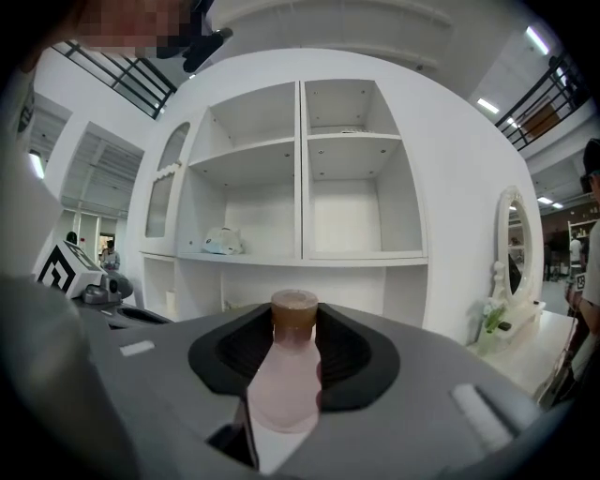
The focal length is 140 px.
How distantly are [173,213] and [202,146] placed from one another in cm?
30.8

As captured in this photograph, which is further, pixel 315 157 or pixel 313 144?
pixel 315 157

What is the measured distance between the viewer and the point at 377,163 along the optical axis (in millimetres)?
417

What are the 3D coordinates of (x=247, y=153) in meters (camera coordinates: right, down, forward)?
(-0.161, -0.262, 0.390)

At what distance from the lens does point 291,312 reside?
9.1cm

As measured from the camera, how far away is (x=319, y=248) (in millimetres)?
547

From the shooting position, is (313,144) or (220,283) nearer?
(313,144)

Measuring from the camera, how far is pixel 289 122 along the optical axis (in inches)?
22.95

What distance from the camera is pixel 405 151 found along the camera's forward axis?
0.946ft

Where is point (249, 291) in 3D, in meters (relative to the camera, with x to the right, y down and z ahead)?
(-0.214, 0.236, 0.580)

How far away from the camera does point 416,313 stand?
0.278 metres

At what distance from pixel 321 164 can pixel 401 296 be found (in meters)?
0.504

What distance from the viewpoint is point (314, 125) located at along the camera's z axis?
58.7cm

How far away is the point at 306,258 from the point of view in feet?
1.002

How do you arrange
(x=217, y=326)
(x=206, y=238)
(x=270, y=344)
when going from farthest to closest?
(x=206, y=238), (x=270, y=344), (x=217, y=326)

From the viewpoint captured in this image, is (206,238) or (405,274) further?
(206,238)

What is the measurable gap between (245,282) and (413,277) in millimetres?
617

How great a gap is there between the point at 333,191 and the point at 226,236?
44.5 cm

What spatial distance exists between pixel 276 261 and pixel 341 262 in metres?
0.147

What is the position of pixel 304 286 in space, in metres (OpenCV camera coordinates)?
(0.022, 0.195, 0.542)

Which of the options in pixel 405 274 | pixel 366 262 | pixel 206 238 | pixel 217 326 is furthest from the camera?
pixel 206 238

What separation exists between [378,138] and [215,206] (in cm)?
66.1

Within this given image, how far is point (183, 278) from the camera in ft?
1.325
